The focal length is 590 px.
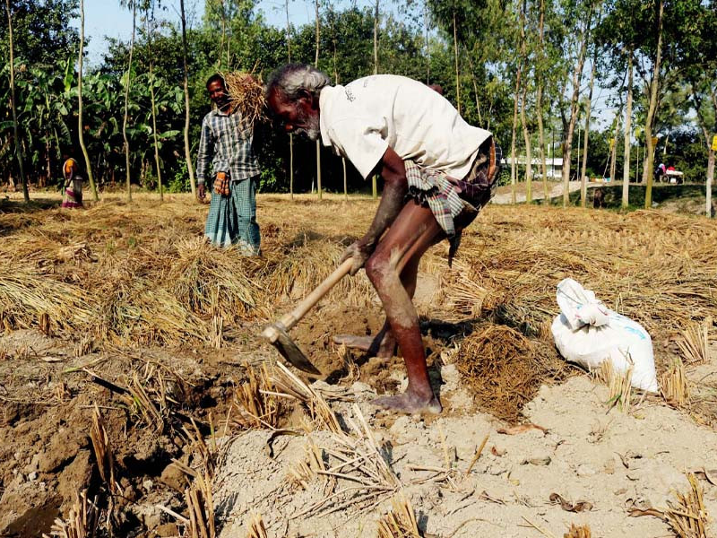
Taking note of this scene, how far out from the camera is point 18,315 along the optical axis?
3594 millimetres

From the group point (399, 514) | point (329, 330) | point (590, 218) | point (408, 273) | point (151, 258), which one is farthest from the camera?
point (590, 218)

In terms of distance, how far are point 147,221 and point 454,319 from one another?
177 inches

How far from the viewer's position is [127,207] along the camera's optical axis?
31.0 ft

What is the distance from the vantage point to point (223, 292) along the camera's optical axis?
4.13 m

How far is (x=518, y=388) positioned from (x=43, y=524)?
6.25ft

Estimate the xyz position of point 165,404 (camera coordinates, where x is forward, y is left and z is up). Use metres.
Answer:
(2.48, 0.80, -0.56)

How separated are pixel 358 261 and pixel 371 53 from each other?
83.2 ft

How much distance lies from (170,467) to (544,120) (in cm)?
1937

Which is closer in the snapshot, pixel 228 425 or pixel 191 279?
pixel 228 425

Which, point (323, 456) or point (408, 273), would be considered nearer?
point (323, 456)

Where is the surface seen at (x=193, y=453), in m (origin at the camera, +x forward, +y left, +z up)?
(2.33, 0.65, -0.72)

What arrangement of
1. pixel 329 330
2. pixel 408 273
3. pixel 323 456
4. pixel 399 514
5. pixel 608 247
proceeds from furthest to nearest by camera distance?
pixel 608 247, pixel 329 330, pixel 408 273, pixel 323 456, pixel 399 514

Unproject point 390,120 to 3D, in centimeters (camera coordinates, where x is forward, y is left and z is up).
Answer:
(245, -13, 62)

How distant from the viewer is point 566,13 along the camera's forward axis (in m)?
16.0

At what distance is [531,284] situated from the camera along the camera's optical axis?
4351mm

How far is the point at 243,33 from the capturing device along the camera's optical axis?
17428 mm

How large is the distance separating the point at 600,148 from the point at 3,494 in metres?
61.0

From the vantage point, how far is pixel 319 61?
64.7ft

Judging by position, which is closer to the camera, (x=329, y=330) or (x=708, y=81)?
(x=329, y=330)

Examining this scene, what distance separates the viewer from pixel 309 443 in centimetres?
206

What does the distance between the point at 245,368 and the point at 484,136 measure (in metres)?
1.63

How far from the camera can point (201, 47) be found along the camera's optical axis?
25.5 meters
